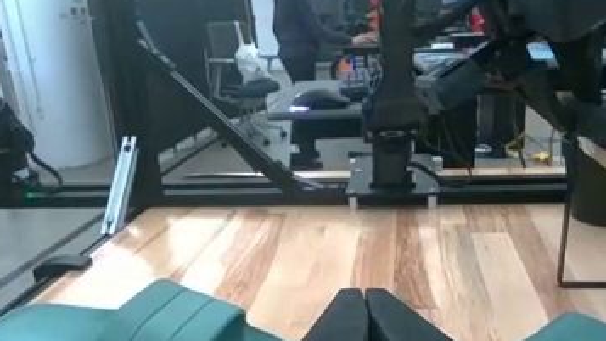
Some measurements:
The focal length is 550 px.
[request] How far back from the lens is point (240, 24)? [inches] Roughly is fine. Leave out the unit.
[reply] 183
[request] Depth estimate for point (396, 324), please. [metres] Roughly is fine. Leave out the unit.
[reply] 0.09
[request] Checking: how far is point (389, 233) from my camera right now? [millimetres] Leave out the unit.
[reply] 665
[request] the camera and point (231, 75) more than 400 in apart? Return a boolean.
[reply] False
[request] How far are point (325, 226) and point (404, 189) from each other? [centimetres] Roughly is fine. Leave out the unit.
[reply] 13
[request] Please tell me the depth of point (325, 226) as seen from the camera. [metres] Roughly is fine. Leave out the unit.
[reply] 0.70
